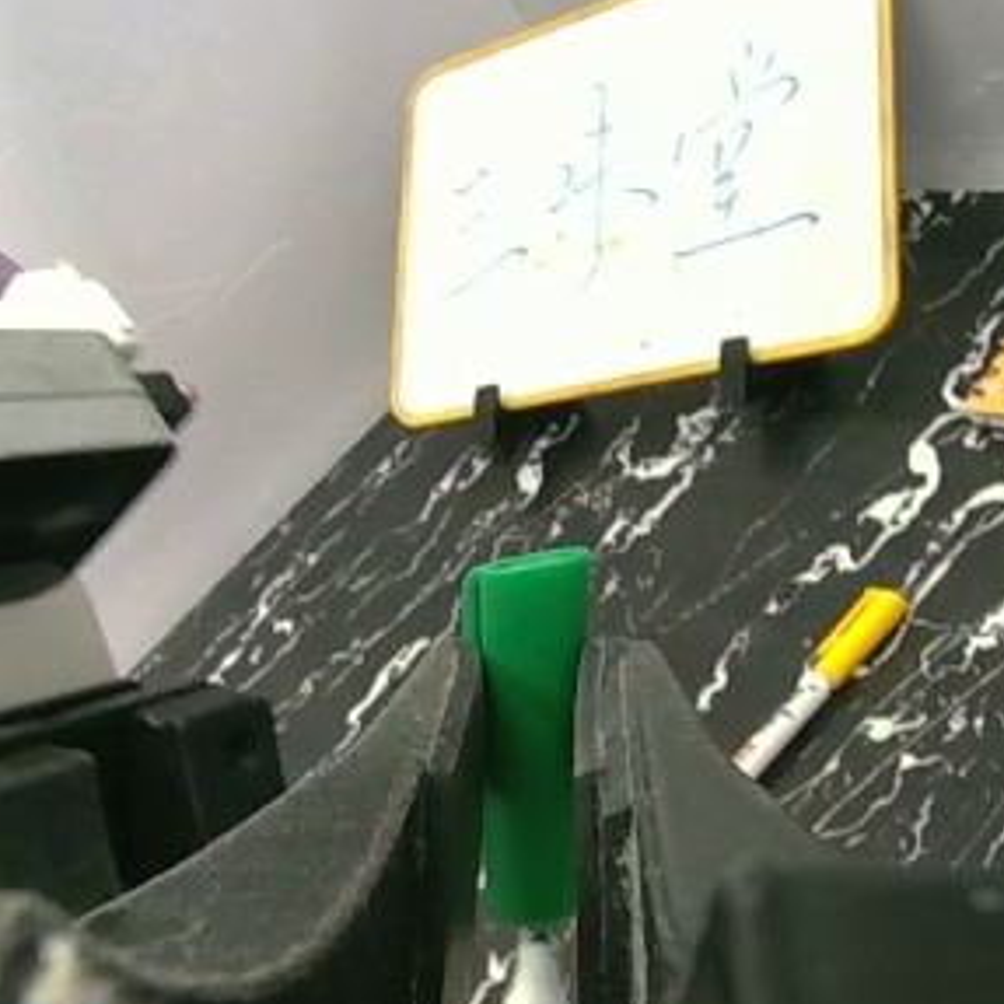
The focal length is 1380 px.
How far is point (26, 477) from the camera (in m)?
0.18
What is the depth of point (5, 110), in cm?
70.9
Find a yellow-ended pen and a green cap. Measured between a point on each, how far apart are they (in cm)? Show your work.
Yellow-ended pen: at (820, 680), depth ≈ 47.8 cm
Green cap: at (526, 711), depth ≈ 14.3 cm
Difference across the image ≈ 8.9 cm
Depth difference = 47.8 − 14.3 = 33.5 cm
Distance = √(difference across the image² + depth difference²) = √(8.9² + 33.5²) = 34.7 cm
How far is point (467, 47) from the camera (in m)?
0.86
